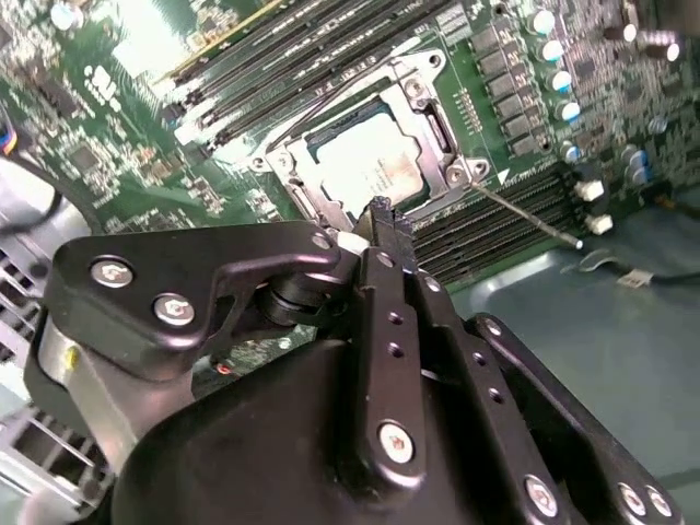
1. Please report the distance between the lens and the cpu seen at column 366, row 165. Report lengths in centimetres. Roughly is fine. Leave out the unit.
21
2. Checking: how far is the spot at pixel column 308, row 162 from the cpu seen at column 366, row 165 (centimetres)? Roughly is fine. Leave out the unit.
3
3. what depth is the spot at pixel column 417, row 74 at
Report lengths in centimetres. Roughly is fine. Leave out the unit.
19
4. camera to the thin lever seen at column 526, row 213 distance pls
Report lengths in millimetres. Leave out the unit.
224
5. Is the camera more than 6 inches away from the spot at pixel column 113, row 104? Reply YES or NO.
YES
